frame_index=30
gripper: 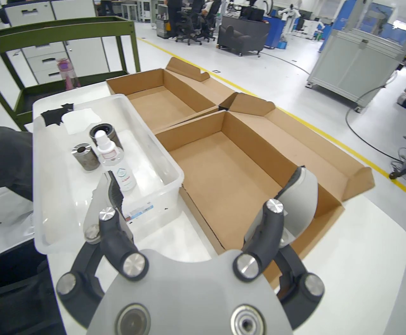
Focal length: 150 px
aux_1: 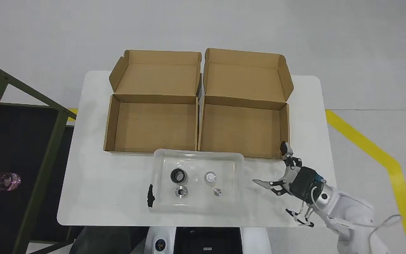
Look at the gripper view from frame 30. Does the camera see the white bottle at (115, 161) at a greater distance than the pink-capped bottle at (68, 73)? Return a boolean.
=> False
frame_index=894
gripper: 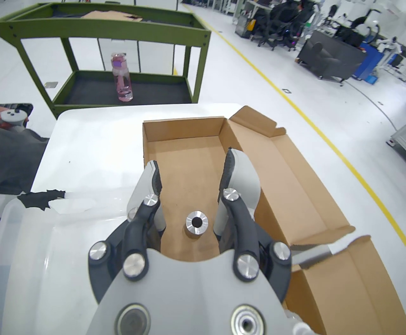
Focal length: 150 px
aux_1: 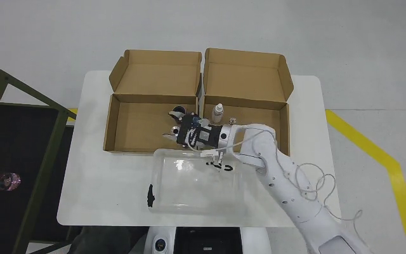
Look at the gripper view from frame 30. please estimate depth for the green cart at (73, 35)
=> Approximately 0.586 m.
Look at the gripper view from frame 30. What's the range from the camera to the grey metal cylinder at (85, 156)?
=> I'd say 0.312 m.
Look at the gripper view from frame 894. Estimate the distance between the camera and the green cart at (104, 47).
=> It's about 1.450 m away.
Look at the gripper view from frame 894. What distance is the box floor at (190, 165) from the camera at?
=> Maybe 0.378 m.
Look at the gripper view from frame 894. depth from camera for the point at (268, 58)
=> About 2.935 m.
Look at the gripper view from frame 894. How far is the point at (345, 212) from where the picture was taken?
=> It's about 1.070 m away.
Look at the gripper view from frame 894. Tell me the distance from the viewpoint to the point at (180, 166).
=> 0.374 m or so.
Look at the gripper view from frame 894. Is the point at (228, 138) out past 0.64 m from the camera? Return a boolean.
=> False
